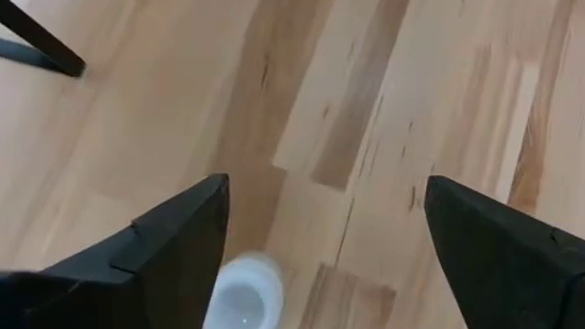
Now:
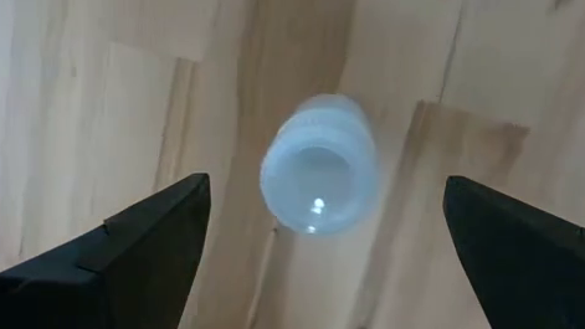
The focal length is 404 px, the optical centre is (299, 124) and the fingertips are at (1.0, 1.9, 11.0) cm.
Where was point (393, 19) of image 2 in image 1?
[306, 203]
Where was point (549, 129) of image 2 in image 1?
[411, 294]
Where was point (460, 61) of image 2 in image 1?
[351, 237]
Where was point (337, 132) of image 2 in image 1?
[261, 278]
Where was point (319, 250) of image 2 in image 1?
out of view
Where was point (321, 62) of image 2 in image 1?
[253, 228]
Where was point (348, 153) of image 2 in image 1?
[266, 296]
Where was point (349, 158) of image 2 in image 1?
[266, 300]
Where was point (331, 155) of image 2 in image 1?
[255, 295]
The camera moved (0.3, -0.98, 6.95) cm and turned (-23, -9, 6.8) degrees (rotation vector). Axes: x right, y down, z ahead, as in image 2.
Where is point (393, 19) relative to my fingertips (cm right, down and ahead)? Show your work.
Match in image 1: (306, 203)
Lens distortion: small
With the camera's turn undone = (306, 203) rotated by (23, 9, -6.8) degrees = (371, 33)
Parallax in x = 371 − 393 = -22 px
Pixels from centre = 371 − 299 = 72 px
Depth = (focal length × move right − pixels from centre × move ahead) / parallax = (404 × 0.3 − 72 × 6.95) / (-22) = (121.2 − 500.4) / (-22) = -379.2 / (-22) = 17.2 cm
Right of the camera = (x − centre x) × depth / focal length = (393 − 299) × 17.2 / 404 = 4.0 cm
Down from the camera = (y − centre y) × depth / focal length = (19 − 124) × 17.2 / 404 = -4.5 cm
From the fingertips = (right, down, depth) − fingertips = (4.0, -4.5, 17.2) − (1.0, 1.9, 11.0) = (3.0, -6.4, 6.2) cm
Would the fingertips close on that exact spot? no
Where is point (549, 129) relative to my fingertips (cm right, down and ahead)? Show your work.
Match in image 1: (411, 294)
Lens distortion: small
With the camera's turn undone = (411, 294) rotated by (23, 9, -6.8) degrees = (482, 110)
Parallax in x = 482 − 549 = -67 px
Pixels from centre = 482 − 299 = 183 px
Depth = (focal length × move right − pixels from centre × move ahead) / parallax = (404 × 0.3 − 183 × 6.95) / (-67) = (121.2 − 1271.85) / (-67) = -1150.65 / (-67) = 17.2 cm
Right of the camera ≈ 10.8 cm
Down from the camera ≈ 0.2 cm
From the fingertips = (right, down, depth) − fingertips = (10.8, 0.2, 17.2) − (1.0, 1.9, 11.0) = (9.8, -1.7, 6.2) cm
Would the fingertips close on that exact spot? no
